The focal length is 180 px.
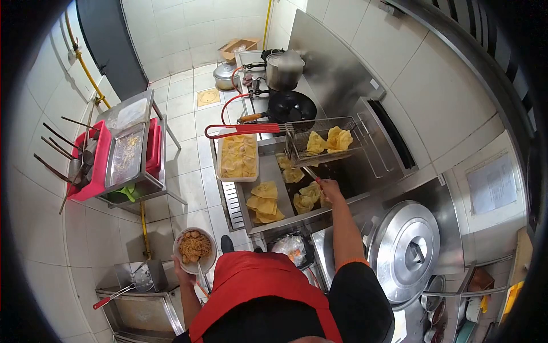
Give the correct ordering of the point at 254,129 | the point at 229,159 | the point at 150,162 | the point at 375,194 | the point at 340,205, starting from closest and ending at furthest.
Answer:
1. the point at 254,129
2. the point at 340,205
3. the point at 229,159
4. the point at 375,194
5. the point at 150,162

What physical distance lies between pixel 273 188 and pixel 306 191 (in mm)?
178

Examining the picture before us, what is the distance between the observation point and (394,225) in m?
0.573

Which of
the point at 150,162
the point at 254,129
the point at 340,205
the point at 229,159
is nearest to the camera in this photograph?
the point at 254,129

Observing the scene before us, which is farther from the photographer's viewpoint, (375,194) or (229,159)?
(375,194)

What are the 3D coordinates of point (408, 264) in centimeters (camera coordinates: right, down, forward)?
(57.3, 36.9, 51.6)

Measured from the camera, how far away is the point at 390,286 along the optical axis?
496mm

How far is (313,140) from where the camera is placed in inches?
29.68

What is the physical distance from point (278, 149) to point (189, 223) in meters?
1.122

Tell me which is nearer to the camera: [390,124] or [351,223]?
[351,223]

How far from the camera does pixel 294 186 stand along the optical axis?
0.861 m

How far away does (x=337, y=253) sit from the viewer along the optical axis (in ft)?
1.541

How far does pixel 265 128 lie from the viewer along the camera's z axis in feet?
1.629

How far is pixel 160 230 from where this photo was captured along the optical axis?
1393 millimetres

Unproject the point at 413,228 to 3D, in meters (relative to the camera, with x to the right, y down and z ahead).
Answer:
(0.610, 0.219, 0.561)

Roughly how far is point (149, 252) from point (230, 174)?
1.364 metres

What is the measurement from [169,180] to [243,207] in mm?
1363

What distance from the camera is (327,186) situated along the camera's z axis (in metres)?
0.673

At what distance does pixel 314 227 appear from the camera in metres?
1.576

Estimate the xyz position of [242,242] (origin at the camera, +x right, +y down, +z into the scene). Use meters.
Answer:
(-0.279, 0.574, 1.480)

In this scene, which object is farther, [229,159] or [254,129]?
[229,159]

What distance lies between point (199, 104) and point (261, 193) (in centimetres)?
188.3

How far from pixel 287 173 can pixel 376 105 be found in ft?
1.819
